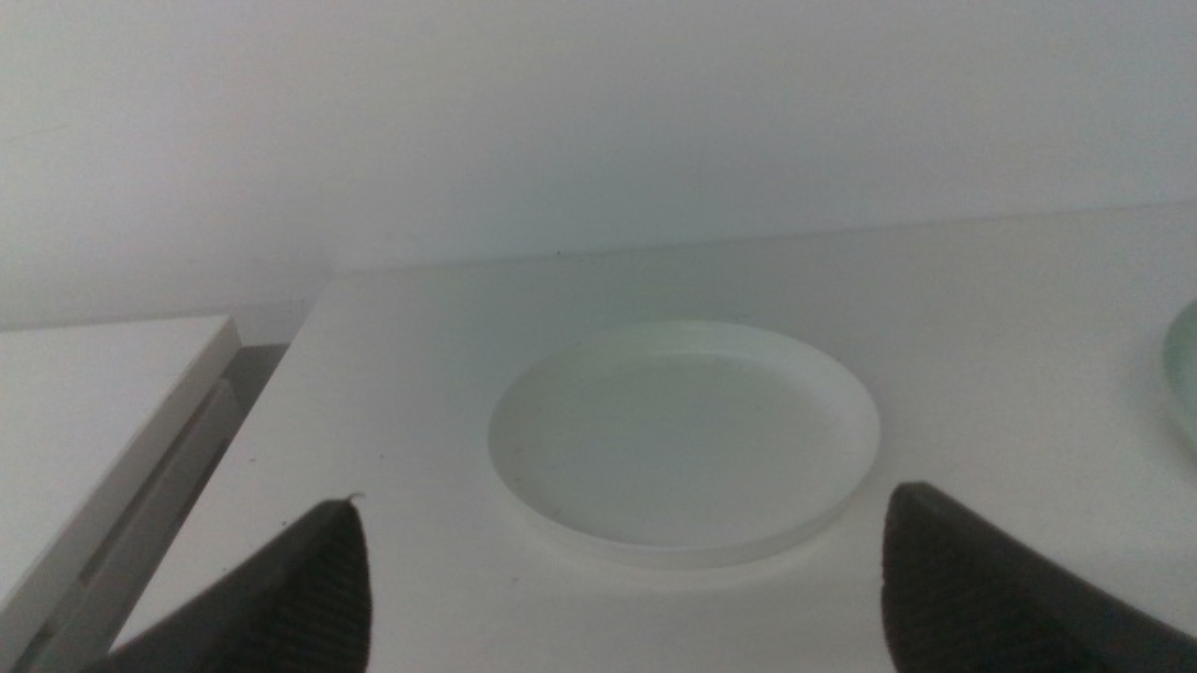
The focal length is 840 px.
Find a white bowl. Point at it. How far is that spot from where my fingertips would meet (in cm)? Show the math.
Where the fingertips would meet: pixel (634, 544), depth: about 11.9 cm
White bowl: pixel (683, 436), depth: about 41.4 cm
Ahead = object depth - fingertip depth = 41.4 - 11.9 = 29.5 cm
Right of the fingertips: about 3.3 cm
Down from the fingertips: about 1.8 cm
Straight-line distance = sqrt(ahead^2 + right^2 + down^2) = sqrt(29.5^2 + 3.3^2 + 1.8^2) = 29.7 cm
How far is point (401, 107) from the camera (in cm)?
57.7
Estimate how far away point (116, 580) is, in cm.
40.8
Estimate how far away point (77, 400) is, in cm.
49.4
